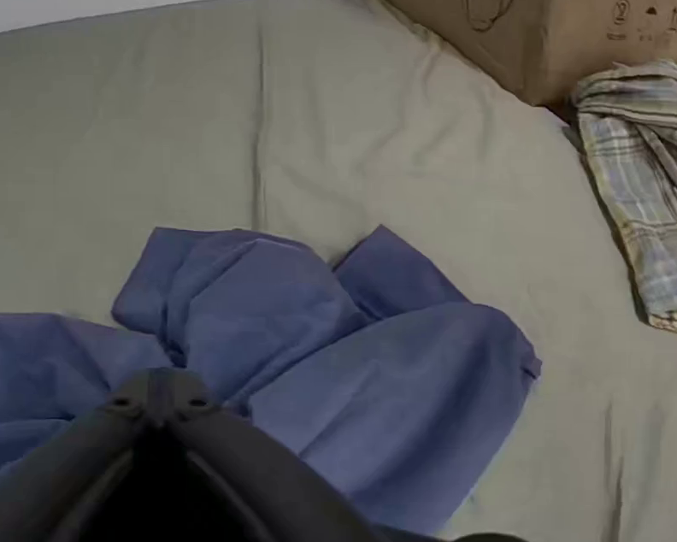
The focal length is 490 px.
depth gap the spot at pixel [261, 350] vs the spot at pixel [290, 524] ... 21 centimetres
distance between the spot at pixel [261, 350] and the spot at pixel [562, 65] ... 59 centimetres
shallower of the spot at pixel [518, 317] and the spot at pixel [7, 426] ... the spot at pixel [7, 426]
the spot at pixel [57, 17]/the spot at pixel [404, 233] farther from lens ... the spot at pixel [57, 17]
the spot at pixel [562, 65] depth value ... 62 centimetres
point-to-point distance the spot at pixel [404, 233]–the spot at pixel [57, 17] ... 89 centimetres
